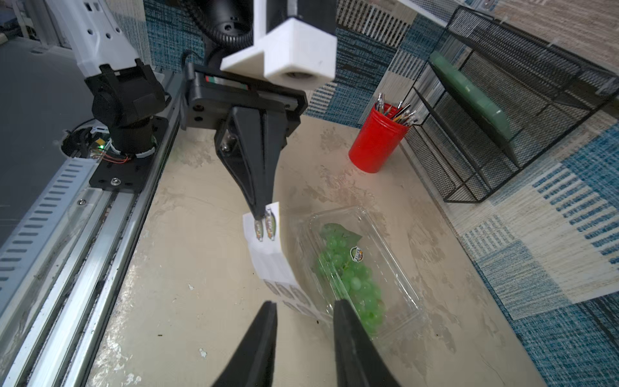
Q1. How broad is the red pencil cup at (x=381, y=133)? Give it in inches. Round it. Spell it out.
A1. four inches

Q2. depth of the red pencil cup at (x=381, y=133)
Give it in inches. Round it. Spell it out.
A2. twenty-two inches

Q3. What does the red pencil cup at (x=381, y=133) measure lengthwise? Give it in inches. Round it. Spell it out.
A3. six inches

